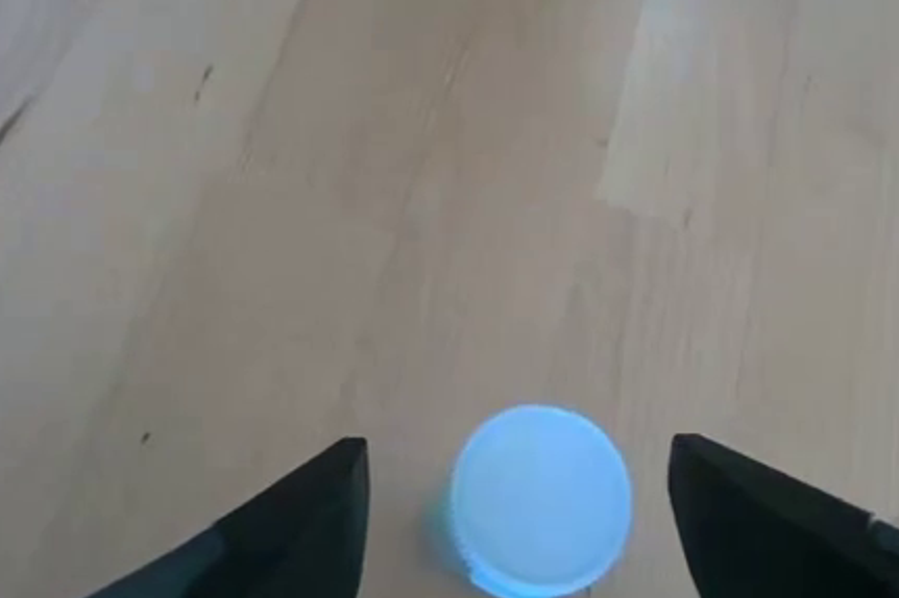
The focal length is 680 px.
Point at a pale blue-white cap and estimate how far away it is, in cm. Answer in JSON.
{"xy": [539, 513], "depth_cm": 9.1}
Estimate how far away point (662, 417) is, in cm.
16.5
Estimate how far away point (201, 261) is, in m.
0.16
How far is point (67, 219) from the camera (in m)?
0.16
